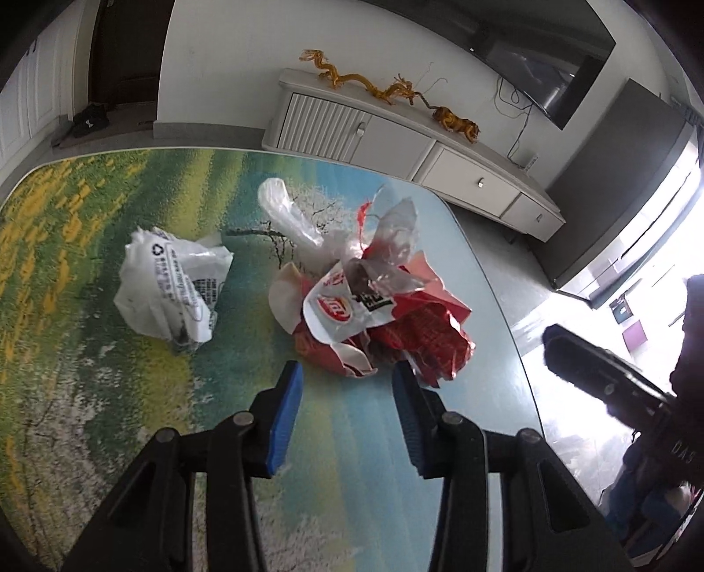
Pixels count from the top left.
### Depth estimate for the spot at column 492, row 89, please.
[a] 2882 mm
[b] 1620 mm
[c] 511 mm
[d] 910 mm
d

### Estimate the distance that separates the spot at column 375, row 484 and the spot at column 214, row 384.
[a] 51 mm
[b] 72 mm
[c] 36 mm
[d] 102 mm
d

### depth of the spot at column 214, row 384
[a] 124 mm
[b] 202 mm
a

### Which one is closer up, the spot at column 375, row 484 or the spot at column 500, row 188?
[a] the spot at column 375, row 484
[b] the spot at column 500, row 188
a

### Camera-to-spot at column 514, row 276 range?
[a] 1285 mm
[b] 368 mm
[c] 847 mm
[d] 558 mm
a

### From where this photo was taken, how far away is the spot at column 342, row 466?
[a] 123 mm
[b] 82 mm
a

